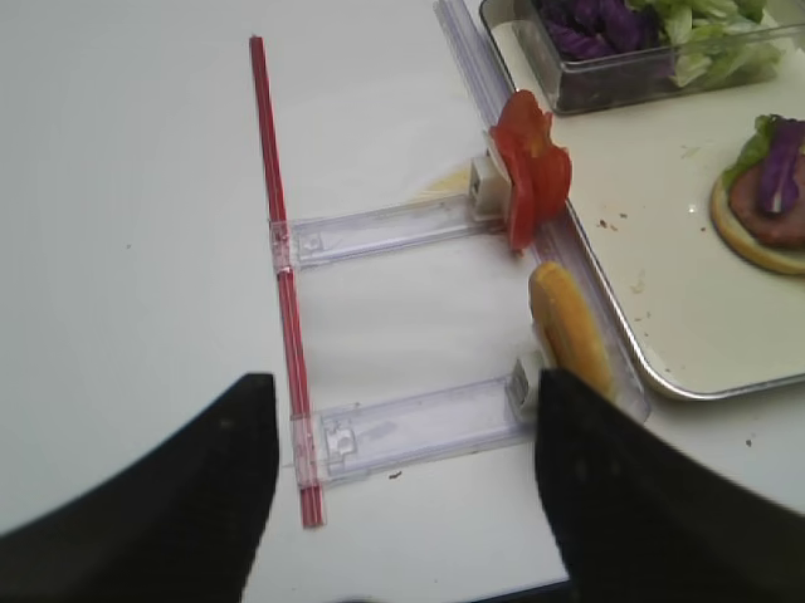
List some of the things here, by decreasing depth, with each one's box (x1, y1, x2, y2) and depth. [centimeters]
1. green lettuce: [626, 0, 781, 88]; 46.9 cm
2. purple cabbage: [600, 0, 645, 53]; 46.6 cm
3. purple cabbage: [546, 21, 616, 60]; 46.6 cm
4. clear plastic container: [480, 0, 805, 114]; 43.6 cm
5. green lettuce: [722, 114, 779, 191]; 38.9 cm
6. white plastic block: [469, 156, 509, 220]; 38.2 cm
7. open-faced burger: [711, 116, 805, 275]; 37.4 cm
8. red tomato slice: [491, 90, 572, 251]; 36.9 cm
9. yellow bread bun: [711, 177, 805, 275]; 36.9 cm
10. purple cabbage: [757, 119, 805, 215]; 36.2 cm
11. metal tray: [479, 0, 805, 401]; 36.1 cm
12. red strip: [249, 36, 325, 528]; 31.7 cm
13. yellow bread bun: [530, 261, 615, 399]; 27.2 cm

